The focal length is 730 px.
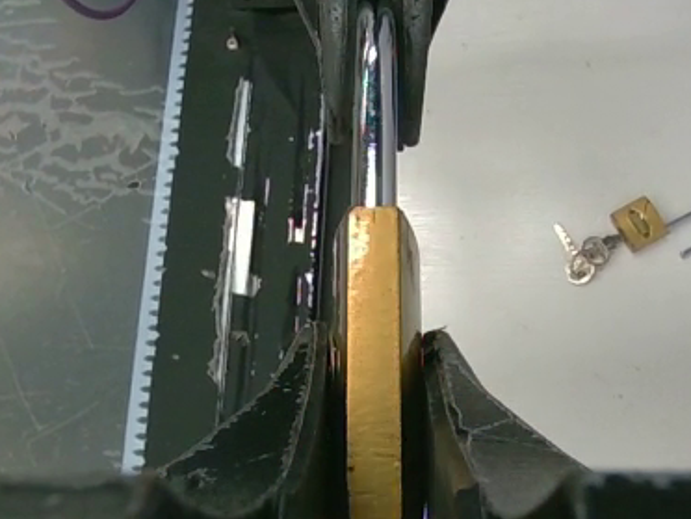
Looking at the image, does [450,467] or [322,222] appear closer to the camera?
[450,467]

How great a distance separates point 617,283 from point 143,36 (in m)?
0.412

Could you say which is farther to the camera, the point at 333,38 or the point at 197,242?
the point at 197,242

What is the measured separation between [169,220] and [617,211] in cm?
31.9

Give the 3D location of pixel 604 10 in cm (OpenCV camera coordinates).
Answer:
(19.0, -18.3, 51.9)

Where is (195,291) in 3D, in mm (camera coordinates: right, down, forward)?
(-106, 23, 528)

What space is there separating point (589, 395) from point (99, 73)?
1.462 feet

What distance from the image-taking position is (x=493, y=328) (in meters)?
0.481

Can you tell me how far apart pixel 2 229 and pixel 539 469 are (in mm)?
575

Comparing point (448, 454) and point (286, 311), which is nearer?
point (448, 454)

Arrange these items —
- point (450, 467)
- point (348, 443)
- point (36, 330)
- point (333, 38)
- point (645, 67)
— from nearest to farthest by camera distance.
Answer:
point (450, 467) → point (348, 443) → point (333, 38) → point (645, 67) → point (36, 330)

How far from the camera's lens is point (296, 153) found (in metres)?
0.539

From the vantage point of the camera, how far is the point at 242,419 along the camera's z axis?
9.8 centimetres

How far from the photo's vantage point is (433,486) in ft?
0.288

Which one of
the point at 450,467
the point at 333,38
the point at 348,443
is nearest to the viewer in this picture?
the point at 450,467

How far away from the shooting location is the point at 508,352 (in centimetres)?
47.5

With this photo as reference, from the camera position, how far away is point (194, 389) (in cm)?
51.1

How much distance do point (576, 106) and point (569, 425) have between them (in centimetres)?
22.1

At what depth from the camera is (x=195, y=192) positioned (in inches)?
21.54

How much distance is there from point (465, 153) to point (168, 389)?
267mm

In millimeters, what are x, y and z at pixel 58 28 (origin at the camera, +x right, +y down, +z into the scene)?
(-236, -190, 611)

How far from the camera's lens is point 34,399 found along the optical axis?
53.5 centimetres

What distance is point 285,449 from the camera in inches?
3.41
